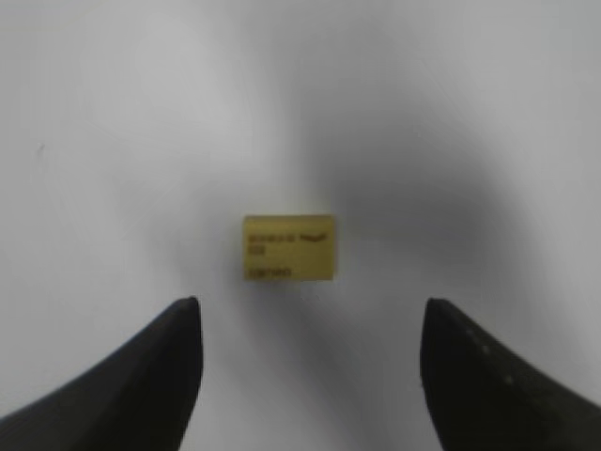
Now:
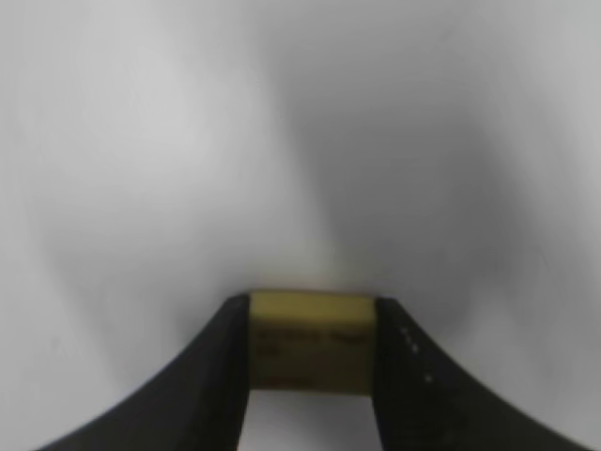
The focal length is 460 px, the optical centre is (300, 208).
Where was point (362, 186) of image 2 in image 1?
[329, 134]
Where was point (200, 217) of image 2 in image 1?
[216, 165]
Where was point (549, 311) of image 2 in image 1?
[473, 219]
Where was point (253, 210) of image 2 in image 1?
[253, 158]
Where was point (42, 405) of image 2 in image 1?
[102, 325]
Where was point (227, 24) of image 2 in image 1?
[228, 28]
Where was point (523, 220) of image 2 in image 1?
[444, 151]
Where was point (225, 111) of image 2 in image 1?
[230, 87]
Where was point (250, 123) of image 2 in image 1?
[247, 94]
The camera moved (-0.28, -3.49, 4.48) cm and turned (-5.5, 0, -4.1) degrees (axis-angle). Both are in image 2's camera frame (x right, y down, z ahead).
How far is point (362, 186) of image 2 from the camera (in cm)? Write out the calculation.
Match in image 1: (329, 134)
Lens distortion: small
Corrected for the turn = (329, 134) rotated by (5.5, 0, 4.1) degrees = (337, 90)
Shift in y = 90 - 186 = -96 px
Pixels from centre = 90 - 208 = -118 px
Depth = (focal length * move down - pixels from centre * move ahead) / shift = (460 * (-3.49) - (-118) * 4.48) / (-96) = (-1605.4 - (-528.64)) / (-96) = -1076.76 / (-96) = 11.2 cm
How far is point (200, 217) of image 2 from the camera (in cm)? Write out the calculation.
Match in image 1: (216, 165)
Lens distortion: small
Corrected for the turn = (216, 165) rotated by (5.5, 0, 4.1) degrees = (220, 114)
Shift in y = 114 - 217 = -103 px
Pixels from centre = 114 - 208 = -94 px
Depth = (focal length * move down - pixels from centre * move ahead) / shift = (460 * (-3.49) - (-94) * 4.48) / (-103) = (-1605.4 - (-421.12)) / (-103) = -1184.28 / (-103) = 11.5 cm
